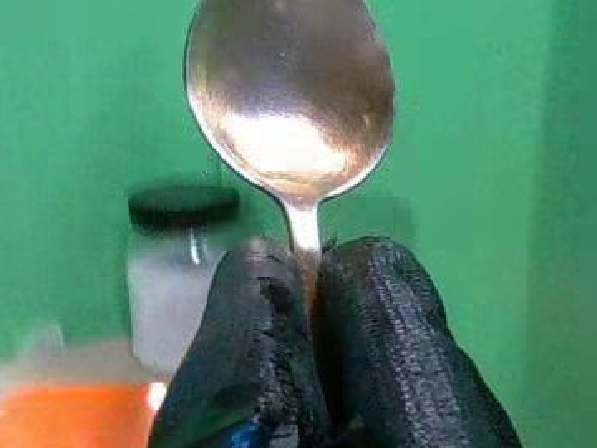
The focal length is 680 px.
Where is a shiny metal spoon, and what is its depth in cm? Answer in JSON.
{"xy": [287, 73], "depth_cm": 12.5}
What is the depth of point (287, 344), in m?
0.070
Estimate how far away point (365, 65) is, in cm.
12.7
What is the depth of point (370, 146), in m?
0.125
